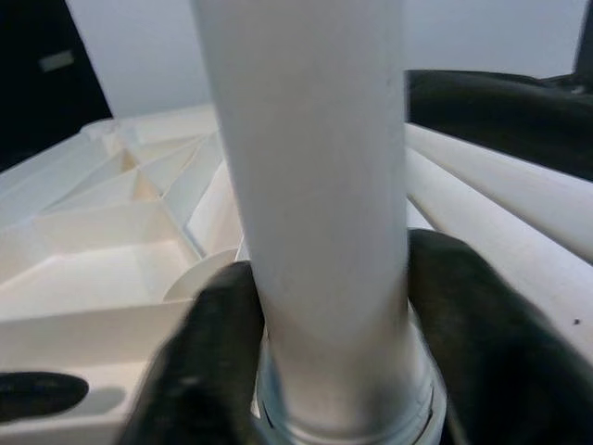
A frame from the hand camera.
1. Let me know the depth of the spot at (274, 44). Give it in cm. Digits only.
5.6
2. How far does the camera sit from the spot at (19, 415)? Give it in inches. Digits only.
4.8
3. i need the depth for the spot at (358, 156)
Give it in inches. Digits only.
2.5
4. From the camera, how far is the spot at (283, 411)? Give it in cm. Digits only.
8.8
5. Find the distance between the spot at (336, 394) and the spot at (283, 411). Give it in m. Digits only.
0.015
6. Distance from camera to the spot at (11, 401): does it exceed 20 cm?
no
